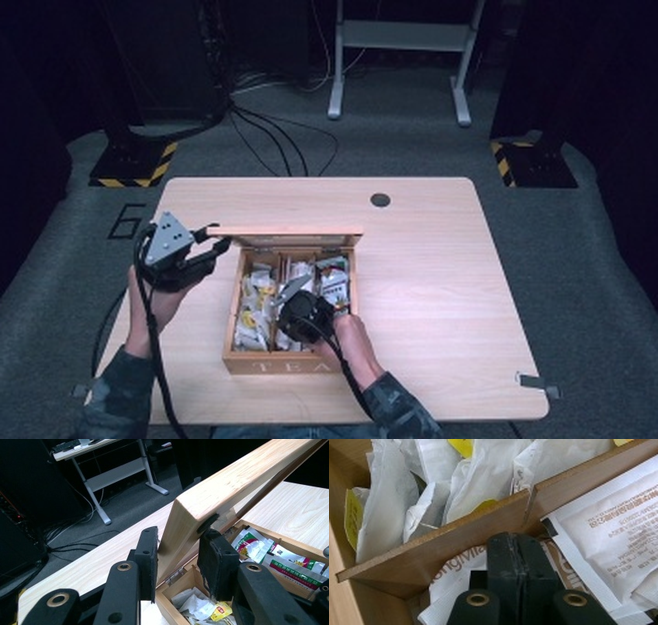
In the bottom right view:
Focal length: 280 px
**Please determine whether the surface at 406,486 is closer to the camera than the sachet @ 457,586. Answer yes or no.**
no

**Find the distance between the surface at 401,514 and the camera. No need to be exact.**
11cm

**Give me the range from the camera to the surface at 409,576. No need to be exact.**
11cm

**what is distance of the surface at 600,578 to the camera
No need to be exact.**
11cm

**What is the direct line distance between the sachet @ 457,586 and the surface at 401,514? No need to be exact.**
4cm

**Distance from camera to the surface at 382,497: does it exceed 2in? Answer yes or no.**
yes

